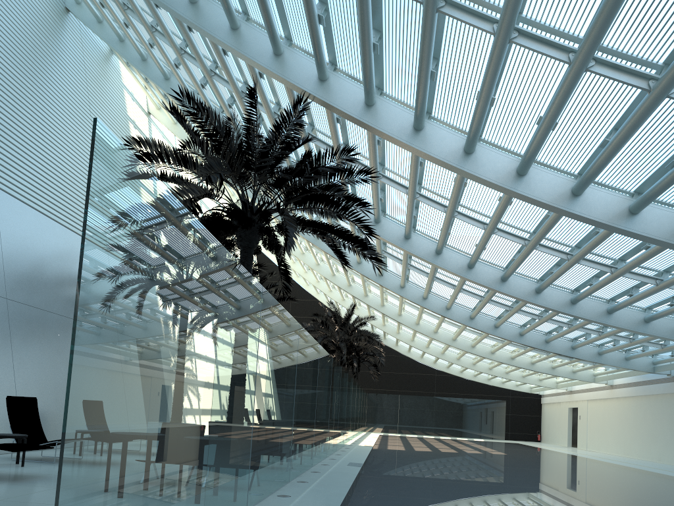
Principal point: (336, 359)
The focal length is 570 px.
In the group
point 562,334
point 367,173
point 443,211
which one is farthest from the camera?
point 562,334

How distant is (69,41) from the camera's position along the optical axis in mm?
17447

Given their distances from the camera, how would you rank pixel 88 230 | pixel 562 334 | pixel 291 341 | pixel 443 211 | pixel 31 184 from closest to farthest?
pixel 88 230 → pixel 291 341 → pixel 443 211 → pixel 31 184 → pixel 562 334

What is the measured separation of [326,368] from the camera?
13941mm

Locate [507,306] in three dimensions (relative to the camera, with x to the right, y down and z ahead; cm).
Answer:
(552, -172, 1856)

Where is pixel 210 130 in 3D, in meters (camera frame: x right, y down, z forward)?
(-2.11, -3.82, 9.58)

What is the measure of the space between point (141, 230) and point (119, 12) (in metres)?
16.2

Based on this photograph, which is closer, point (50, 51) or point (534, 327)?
point (50, 51)

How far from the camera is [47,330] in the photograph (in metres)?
13.6

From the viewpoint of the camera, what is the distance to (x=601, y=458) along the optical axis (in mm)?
23214

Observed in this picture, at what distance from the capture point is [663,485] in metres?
13.3

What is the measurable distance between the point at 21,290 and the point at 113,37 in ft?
30.5

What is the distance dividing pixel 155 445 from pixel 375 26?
24.1 feet

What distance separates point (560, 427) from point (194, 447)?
3344 centimetres

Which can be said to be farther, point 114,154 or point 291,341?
point 291,341

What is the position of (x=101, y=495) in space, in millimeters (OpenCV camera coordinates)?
(-1329, 761, 3232)

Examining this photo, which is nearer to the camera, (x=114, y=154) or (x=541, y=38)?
(x=114, y=154)

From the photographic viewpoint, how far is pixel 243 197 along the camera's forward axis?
1048 cm

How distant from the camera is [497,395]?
39.5 meters

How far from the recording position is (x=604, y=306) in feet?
49.9

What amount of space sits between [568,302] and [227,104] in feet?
34.1

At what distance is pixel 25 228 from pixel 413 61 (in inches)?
384

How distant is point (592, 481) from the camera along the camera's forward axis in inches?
516
